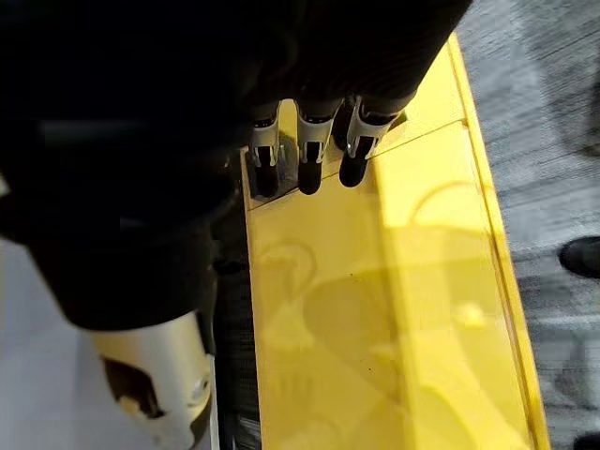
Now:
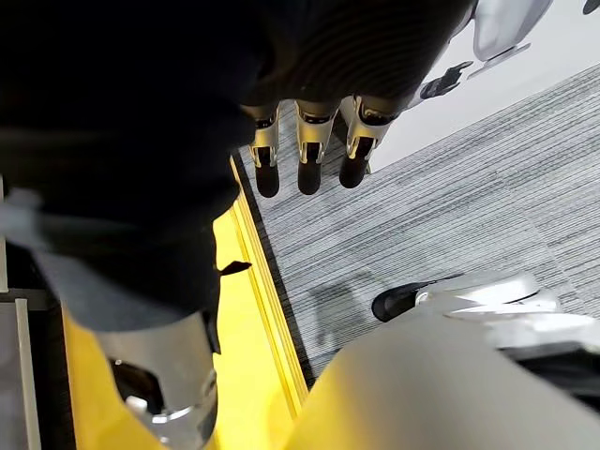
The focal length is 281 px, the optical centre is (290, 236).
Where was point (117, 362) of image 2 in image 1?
on the gripper
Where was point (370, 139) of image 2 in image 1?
on the gripper
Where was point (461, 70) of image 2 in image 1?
out of view
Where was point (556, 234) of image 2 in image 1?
out of view
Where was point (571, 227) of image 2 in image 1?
out of view
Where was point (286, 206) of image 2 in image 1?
[511, 201]
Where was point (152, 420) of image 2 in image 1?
on the gripper
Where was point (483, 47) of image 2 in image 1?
out of view
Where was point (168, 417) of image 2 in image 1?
on the gripper
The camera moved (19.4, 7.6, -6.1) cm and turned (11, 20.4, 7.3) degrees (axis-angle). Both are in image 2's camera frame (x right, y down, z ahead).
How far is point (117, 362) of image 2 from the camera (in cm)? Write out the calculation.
Same point in image 1: it moves with the camera, so can't triangulate
Estimated depth ≈ 6.0 cm
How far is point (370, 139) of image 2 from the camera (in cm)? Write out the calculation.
Same point in image 1: it moves with the camera, so can't triangulate
Estimated depth ≈ 13.4 cm
